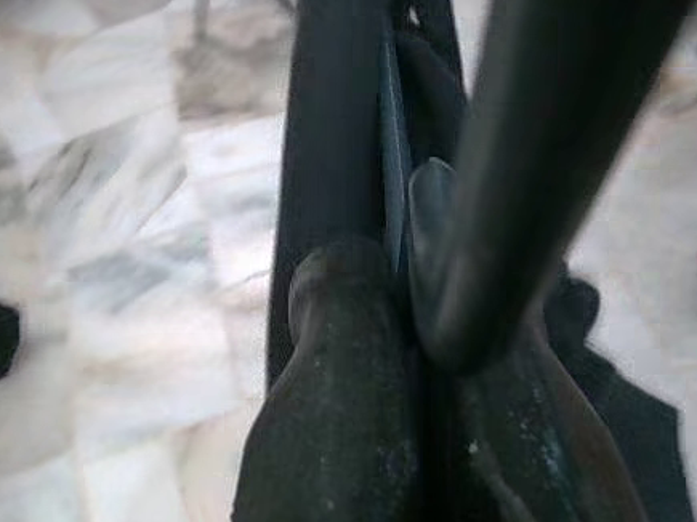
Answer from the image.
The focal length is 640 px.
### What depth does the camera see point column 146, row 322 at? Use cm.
approximately 101.1 cm

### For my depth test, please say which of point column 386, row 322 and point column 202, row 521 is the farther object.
point column 202, row 521

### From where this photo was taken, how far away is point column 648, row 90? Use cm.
approximately 6.9 cm

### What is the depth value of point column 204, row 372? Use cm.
approximately 95.0 cm

